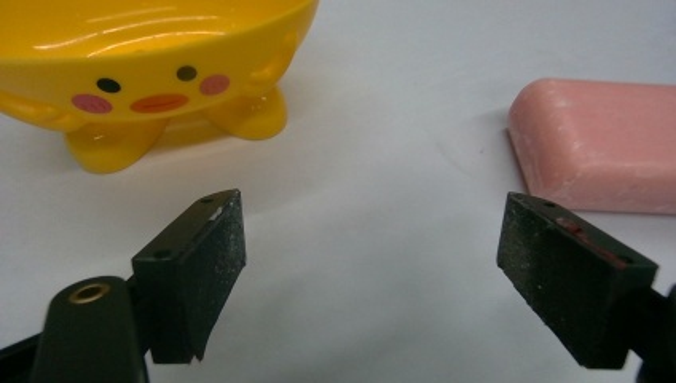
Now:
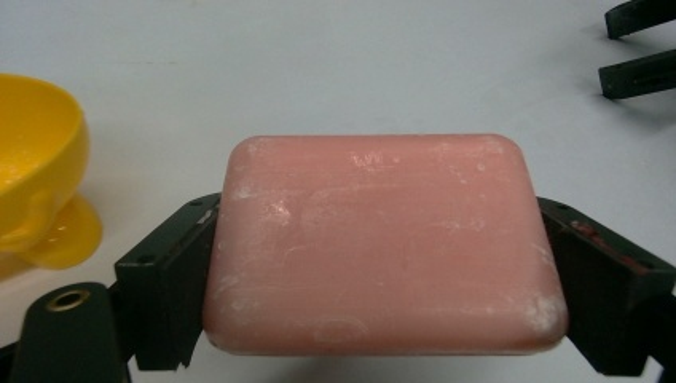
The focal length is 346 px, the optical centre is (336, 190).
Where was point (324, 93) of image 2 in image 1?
[482, 24]
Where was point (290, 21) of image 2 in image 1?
out of view
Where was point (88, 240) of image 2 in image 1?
[279, 116]
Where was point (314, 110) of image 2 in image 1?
[475, 38]
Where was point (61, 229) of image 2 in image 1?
[263, 98]
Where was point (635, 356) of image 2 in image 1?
on the gripper
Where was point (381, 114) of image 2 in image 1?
[544, 48]
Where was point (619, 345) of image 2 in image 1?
on the gripper
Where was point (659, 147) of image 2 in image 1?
out of view
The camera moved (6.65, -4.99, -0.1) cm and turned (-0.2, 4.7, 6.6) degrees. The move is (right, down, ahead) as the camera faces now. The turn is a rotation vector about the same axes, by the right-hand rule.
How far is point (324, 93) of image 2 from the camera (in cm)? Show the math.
Same point in image 1: (482, 24)
Lens distortion: small
Without the rotation = (482, 24) rotated by (0.2, -4.7, -6.6) degrees = (431, 14)
Parallax in x = 431 - 324 = 107 px
Pixels from centre = 431 - 336 = 95 px
Depth = (focal length * move right - pixels from centre * move ahead) / parallax = (346 * 6.65 - 95 * (-0.1)) / 107 = (2300.9 - (-9.5)) / 107 = 2310.4 / 107 = 21.6 cm
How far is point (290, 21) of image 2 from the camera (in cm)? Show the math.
Same point in image 1: out of view, so can't triangulate
Estimated depth ≈ 25.5 cm
